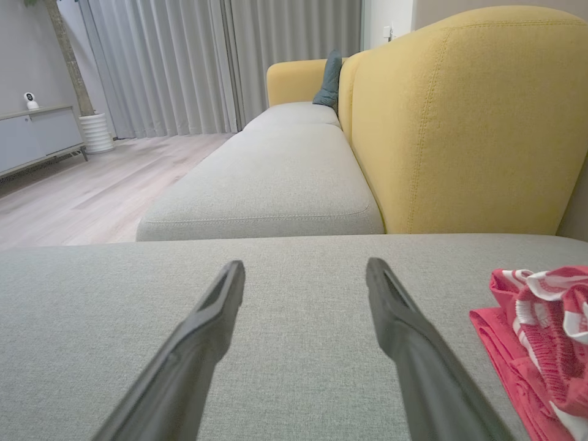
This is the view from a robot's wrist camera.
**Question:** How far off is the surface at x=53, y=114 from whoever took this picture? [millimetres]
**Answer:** 2541 millimetres.

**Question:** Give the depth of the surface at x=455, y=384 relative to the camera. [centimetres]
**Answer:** 6.1 centimetres.

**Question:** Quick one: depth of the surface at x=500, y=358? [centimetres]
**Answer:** 22.8 centimetres.

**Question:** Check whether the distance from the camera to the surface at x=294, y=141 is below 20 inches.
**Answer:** Nope.

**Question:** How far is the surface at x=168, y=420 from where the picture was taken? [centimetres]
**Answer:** 5.3 centimetres.

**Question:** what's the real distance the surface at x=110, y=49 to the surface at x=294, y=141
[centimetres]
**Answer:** 354.4 centimetres.

